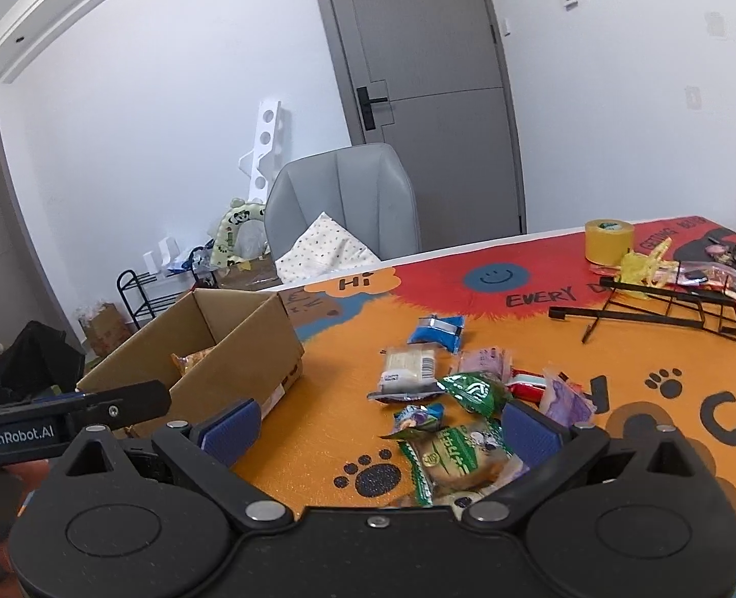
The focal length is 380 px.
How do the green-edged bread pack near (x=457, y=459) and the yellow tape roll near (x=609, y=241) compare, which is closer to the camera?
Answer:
The green-edged bread pack.
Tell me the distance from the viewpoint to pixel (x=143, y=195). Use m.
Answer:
About 2.02m.
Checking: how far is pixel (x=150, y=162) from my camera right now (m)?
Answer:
About 1.92m.
